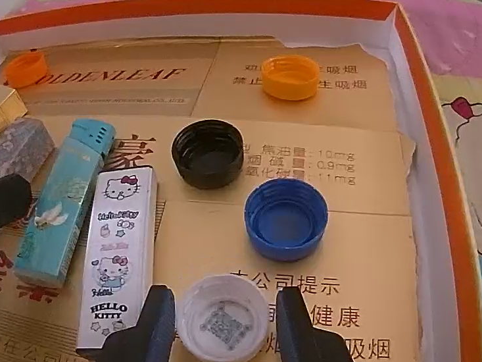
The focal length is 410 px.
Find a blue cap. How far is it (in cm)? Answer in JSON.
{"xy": [285, 212], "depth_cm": 15.7}
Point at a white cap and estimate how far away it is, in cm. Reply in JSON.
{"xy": [222, 316], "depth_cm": 13.3}
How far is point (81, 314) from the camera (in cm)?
13.0
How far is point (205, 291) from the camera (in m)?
0.133
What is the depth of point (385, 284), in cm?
13.9
